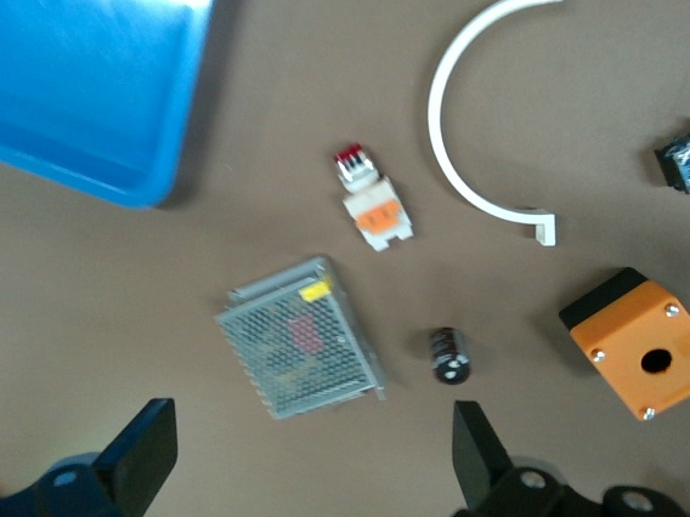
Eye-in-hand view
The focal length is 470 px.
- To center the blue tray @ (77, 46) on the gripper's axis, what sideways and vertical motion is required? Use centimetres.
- Left by 20.1 centimetres, up by 20.4 centimetres.
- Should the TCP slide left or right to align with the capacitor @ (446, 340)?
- Right.
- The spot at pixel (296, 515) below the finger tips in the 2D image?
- Yes.
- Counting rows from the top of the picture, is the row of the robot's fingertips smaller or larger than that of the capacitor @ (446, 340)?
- Larger.
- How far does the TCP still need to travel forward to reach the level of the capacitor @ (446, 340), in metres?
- About 0.226 metres.
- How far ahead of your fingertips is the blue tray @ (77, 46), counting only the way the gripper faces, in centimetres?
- About 22.3 centimetres.
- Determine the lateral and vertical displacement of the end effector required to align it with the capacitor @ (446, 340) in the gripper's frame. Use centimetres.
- Right by 9.5 centimetres, down by 3.4 centimetres.
